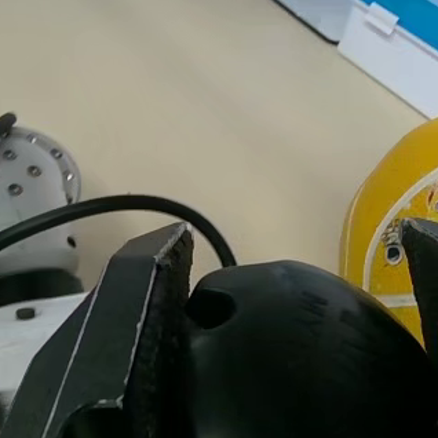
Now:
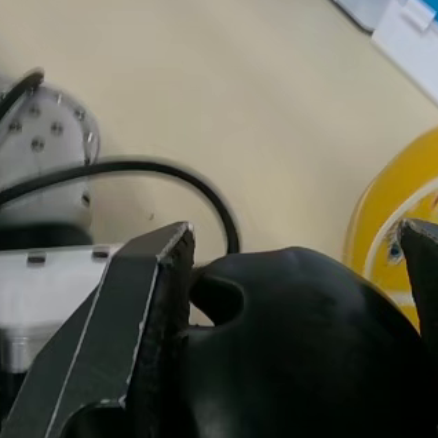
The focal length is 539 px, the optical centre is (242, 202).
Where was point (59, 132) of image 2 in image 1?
[37, 174]
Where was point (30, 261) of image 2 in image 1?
[19, 315]
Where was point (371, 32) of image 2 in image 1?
[337, 43]
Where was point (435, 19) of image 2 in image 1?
[399, 24]
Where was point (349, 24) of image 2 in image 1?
[314, 37]
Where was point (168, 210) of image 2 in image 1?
hidden
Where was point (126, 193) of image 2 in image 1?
[109, 230]
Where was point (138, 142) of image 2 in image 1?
[116, 176]
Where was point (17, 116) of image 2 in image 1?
out of view
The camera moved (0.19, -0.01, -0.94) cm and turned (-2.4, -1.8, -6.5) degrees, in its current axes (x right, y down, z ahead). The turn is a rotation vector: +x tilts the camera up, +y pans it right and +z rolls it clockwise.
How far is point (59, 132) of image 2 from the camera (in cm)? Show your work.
Match in image 1: (37, 174)
Lens distortion: small
Corrected for the turn = (37, 174) rotated by (2.4, 1.8, 6.5) degrees = (61, 130)
Disparity in x = 61 - 59 = 2 px, too small to triangulate
Estimated depth ≈ 24.4 cm
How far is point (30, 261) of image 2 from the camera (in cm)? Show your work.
Match in image 1: (19, 315)
Lens distortion: small
Corrected for the turn = (19, 315) rotated by (2.4, 1.8, 6.5) degrees = (30, 266)
Disparity in y = 266 - 261 = 5 px, too small to triangulate
Estimated depth ≈ 17.5 cm
